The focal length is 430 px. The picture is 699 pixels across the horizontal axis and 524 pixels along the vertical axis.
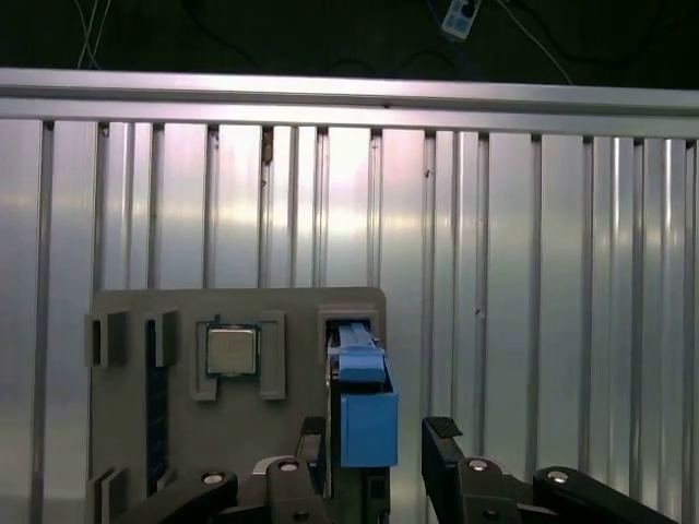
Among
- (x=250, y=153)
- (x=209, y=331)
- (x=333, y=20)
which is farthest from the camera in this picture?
(x=333, y=20)

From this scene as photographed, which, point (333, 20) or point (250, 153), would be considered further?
point (333, 20)

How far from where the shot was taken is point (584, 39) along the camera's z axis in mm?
1189

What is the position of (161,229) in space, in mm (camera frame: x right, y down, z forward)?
(-136, -28, 314)

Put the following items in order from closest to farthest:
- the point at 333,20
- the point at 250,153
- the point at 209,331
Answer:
the point at 209,331 → the point at 250,153 → the point at 333,20

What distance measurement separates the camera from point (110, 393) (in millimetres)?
303

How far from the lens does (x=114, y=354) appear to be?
0.948 ft

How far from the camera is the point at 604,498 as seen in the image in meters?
0.103

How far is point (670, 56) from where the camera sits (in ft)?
3.936

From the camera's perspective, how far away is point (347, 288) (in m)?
0.309

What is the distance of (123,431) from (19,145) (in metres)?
0.221

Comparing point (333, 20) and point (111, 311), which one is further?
point (333, 20)

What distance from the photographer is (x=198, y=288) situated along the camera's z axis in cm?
30.6

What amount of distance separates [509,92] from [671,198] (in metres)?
0.147

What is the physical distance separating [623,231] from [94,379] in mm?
402

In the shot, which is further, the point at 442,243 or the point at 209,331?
the point at 442,243

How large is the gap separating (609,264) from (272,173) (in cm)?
26.2

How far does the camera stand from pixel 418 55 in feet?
3.814

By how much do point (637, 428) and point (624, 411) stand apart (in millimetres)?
17

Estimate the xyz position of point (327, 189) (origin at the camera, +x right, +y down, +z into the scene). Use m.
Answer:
(-0.015, -0.058, 0.320)

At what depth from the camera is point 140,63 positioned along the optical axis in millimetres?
1145

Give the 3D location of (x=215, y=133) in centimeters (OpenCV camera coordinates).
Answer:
(-9.9, -10.1, 32.2)

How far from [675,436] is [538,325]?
0.435 feet
